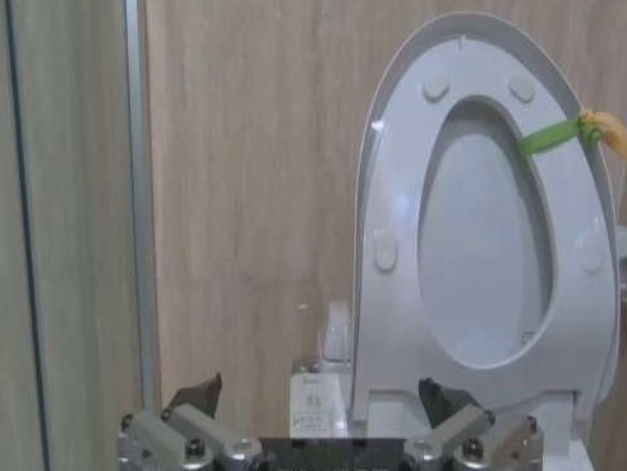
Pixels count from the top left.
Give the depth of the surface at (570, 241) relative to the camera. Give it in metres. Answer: 0.596 m
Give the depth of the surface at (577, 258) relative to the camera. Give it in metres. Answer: 0.593 m
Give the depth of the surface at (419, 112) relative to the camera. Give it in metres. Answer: 0.622 m
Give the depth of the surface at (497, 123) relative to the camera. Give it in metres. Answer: 0.649 m
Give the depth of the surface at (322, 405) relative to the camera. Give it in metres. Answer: 0.671 m
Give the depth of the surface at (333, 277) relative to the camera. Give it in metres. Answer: 0.948 m
